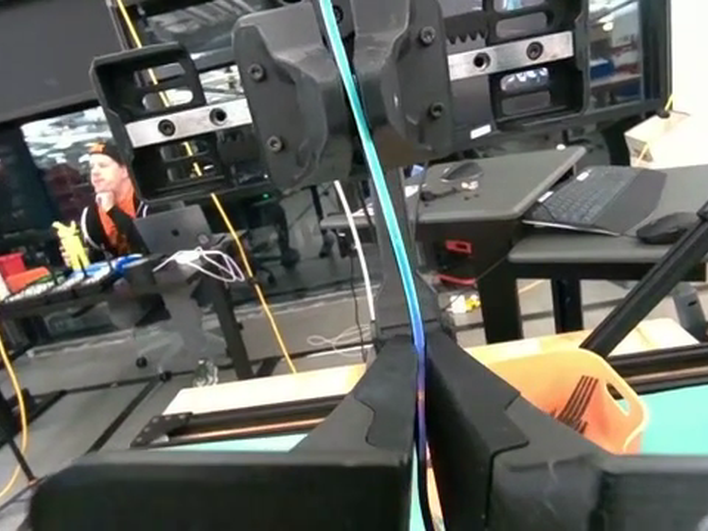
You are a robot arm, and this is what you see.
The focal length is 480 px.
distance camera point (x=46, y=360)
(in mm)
Point (x=46, y=360) is at a depth of 3424 mm.
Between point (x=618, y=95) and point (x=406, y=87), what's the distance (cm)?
Between point (x=618, y=95) and point (x=406, y=87), the distance is 359.1 cm.
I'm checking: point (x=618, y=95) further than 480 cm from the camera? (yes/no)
no
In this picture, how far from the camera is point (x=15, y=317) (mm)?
Seen from the camera, point (x=15, y=317) lies at a depth of 1932 mm.
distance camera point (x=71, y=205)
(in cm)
Point (x=71, y=205) sits 343.4 cm from the camera.
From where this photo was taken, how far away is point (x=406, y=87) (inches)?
Looking through the camera, point (x=406, y=87) is about 6.5 in away.
